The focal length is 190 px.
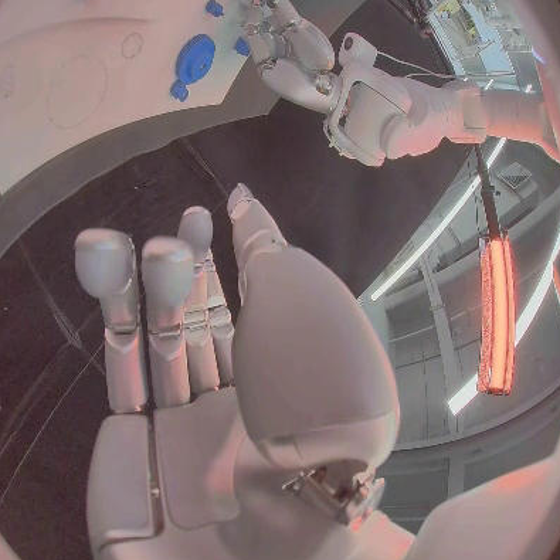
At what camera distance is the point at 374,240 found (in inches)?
44.35

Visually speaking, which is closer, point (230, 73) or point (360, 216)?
point (230, 73)

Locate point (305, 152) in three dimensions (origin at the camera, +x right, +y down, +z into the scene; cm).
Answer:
(14.3, -52.0, 89.5)

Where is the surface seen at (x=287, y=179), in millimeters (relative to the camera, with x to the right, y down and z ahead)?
(45, -427, 964)

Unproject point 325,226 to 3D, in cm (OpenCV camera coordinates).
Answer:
(26.9, -25.0, 109.5)

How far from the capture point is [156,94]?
16.5 cm

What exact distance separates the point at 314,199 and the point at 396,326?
8.055ft

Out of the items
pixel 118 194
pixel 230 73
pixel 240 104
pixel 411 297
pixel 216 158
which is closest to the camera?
pixel 230 73

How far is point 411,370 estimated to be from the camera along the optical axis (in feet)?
7.697

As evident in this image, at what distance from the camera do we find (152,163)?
0.698 meters

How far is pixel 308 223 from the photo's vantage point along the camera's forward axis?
3.572 ft

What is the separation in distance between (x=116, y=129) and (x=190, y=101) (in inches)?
5.53

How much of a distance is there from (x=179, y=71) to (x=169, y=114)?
8.2 centimetres

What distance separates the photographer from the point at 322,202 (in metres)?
1.027

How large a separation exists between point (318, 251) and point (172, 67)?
1082mm

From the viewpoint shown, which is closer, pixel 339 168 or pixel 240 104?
pixel 240 104

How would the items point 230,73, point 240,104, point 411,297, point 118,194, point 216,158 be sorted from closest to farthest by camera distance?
point 230,73 < point 240,104 < point 118,194 < point 216,158 < point 411,297

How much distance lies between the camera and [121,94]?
0.118 m

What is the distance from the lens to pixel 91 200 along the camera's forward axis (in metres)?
0.487

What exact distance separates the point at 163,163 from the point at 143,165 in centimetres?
10.1

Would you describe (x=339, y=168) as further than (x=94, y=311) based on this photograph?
Yes

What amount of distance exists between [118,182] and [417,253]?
274.7 centimetres

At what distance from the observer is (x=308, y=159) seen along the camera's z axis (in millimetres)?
912
